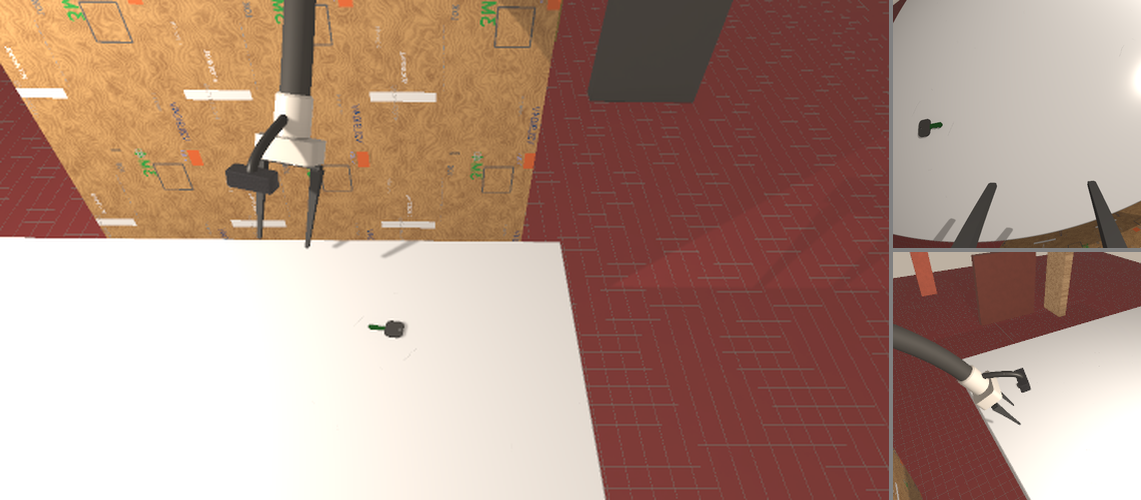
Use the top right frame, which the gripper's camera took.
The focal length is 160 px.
the key @ 927,127 depth value (inches) ... 8.6
the spot at pixel 925,198 depth from viewpoint (inches) ... 7.8
deeper of the spot at pixel 1061,21 and the spot at pixel 1125,70 ... spot at pixel 1061,21
